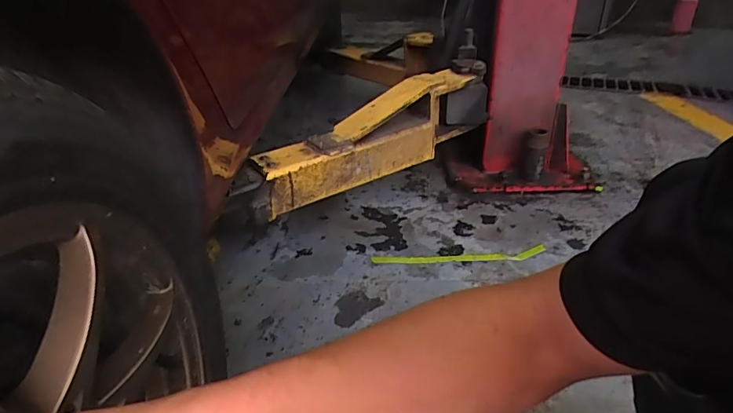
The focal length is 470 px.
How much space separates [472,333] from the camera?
292mm

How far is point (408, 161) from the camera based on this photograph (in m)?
1.051

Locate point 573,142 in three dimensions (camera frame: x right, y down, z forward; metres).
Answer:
(0.631, -0.195, 1.419)

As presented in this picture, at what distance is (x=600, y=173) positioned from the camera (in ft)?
4.211

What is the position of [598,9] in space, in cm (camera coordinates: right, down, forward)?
(115.2, -98.0, 231.0)

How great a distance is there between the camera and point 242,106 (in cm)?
167.2

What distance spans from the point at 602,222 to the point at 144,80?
99.1 cm

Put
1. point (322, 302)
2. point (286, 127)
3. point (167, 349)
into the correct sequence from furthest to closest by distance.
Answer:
point (286, 127), point (322, 302), point (167, 349)

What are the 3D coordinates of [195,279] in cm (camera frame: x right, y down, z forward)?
(-18.5, 7.9, 50.1)

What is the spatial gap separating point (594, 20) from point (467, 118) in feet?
5.438

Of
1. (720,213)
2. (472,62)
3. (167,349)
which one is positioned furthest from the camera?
(472,62)

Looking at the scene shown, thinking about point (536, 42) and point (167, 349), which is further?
point (536, 42)

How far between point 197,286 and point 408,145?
62.3 centimetres

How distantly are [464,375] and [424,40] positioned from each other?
1.242 metres

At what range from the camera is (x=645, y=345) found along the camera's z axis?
0.845 ft

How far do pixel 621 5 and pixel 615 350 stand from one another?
2.721m

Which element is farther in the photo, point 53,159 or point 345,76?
point 345,76

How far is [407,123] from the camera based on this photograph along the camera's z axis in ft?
3.378

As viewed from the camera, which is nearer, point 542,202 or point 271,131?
point 542,202

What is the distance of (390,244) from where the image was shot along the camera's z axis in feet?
3.449

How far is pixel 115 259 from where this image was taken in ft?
1.320

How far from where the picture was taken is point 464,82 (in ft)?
3.504

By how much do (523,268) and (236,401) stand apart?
811 millimetres
